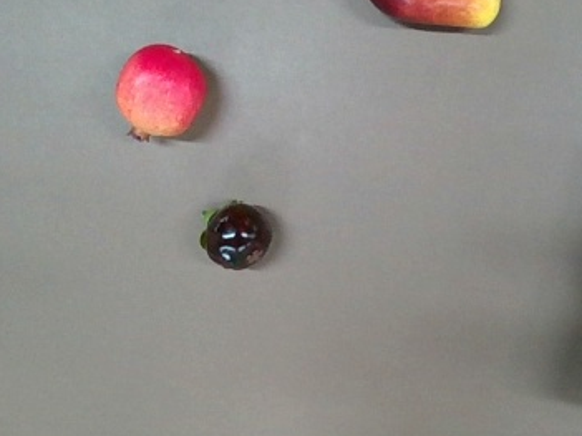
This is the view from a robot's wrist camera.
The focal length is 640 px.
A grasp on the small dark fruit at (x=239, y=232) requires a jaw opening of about 2.4 inches.
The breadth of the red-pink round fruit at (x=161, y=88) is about 2.9 inches.
